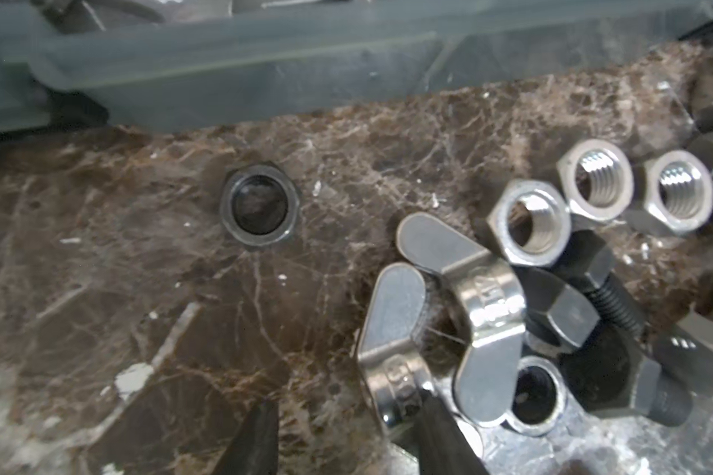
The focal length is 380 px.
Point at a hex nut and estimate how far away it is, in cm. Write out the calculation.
Pixel: (671, 209)
Endpoints: (662, 235), (683, 150)
Size in the image = √((683 − 662)² + (235 − 150)²) = 88 px
Actual size ≈ 2.6 cm
Distance from the camera = focal length × actual size ÷ size in the image = 380 × 2.6 ÷ 88 = 11.2 cm
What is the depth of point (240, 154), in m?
0.110
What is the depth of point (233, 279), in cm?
10.7
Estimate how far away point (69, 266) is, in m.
0.101
